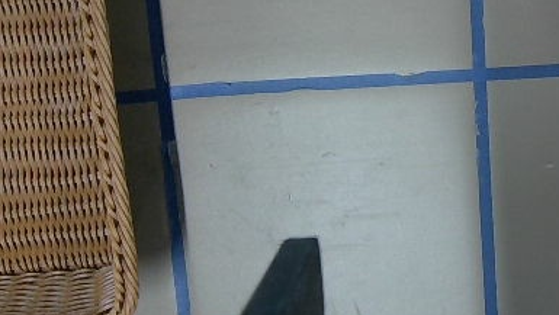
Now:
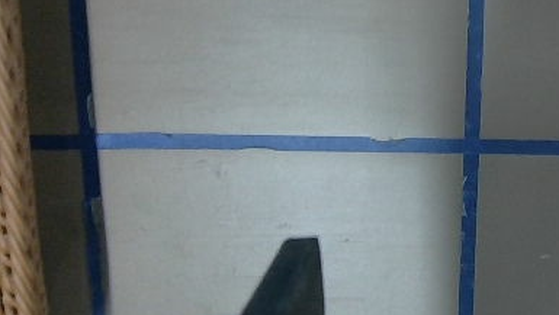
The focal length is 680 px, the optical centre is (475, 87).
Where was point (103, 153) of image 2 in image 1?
[176, 102]
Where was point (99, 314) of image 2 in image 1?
[178, 242]
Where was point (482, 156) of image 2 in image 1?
[489, 82]
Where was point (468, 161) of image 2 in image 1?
[477, 88]
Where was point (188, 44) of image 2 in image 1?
[241, 6]
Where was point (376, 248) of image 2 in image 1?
[407, 169]
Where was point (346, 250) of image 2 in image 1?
[381, 172]
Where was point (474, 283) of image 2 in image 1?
[491, 194]
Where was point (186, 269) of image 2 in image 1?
[249, 198]
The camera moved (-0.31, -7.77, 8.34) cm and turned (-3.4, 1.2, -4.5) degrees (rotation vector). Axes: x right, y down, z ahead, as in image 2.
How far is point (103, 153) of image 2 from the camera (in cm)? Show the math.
Same point in image 1: (176, 102)
Lens distortion: small
With the camera's turn undone = (176, 102) rotated by (3.4, -1.2, 4.5) degrees = (160, 37)
Disparity in y = 37 − 153 = -116 px
Pixels from centre = 37 − 87 = -50 px
Depth = (focal length × move down − pixels from centre × move ahead) / disparity = (680 × (-7.77) − (-50) × 8.34) / (-116) = (-5283.6 − (-417)) / (-116) = -4866.6 / (-116) = 42.0 cm
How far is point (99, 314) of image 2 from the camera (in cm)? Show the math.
Same point in image 1: (178, 242)
Lens distortion: small
With the camera's turn undone = (178, 242) rotated by (3.4, -1.2, 4.5) degrees = (154, 177)
Disparity in y = 177 − 314 = -137 px
Pixels from centre = 177 − 87 = 90 px
Depth = (focal length × move down − pixels from centre × move ahead) / disparity = (680 × (-7.77) − 90 × 8.34) / (-137) = (-5283.6 − 750.6) / (-137) = -6034.2 / (-137) = 44.0 cm
